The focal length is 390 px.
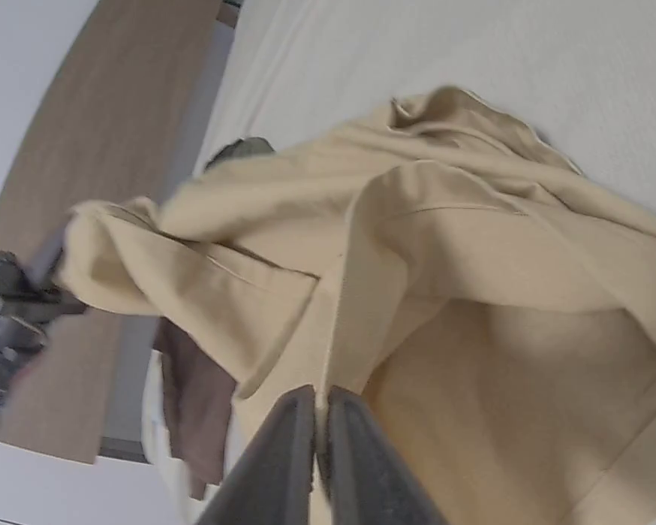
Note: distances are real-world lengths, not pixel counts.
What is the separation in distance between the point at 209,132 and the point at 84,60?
0.486 m

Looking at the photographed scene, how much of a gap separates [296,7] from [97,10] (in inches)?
32.98

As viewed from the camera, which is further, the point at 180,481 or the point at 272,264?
the point at 180,481

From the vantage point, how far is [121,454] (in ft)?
2.781

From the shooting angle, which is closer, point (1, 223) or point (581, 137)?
point (581, 137)

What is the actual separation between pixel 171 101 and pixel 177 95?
27 mm

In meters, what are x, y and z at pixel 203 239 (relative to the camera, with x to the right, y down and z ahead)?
(-0.079, -0.013, 0.240)

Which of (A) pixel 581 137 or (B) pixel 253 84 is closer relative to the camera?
(A) pixel 581 137

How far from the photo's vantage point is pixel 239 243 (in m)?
0.233

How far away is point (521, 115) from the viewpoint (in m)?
0.185

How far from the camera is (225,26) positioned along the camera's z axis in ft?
3.901

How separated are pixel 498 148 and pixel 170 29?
1.301 meters

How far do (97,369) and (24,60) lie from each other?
3.028 feet

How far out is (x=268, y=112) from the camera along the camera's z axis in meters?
0.574

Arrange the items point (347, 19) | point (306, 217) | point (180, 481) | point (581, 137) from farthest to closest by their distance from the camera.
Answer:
point (180, 481), point (347, 19), point (306, 217), point (581, 137)

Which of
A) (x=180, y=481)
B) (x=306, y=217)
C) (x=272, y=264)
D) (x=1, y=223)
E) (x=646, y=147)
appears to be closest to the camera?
(x=646, y=147)

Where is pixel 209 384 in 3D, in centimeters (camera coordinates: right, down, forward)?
(-14.7, 15.6, 47.9)

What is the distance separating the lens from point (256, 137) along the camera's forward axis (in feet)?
1.851

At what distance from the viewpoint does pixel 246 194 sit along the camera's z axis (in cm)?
20.7

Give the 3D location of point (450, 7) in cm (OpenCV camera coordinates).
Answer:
(9.5, -18.6, 24.4)

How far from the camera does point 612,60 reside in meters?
0.140

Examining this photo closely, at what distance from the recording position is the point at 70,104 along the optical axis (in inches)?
35.31

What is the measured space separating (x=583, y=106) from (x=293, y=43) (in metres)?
0.511
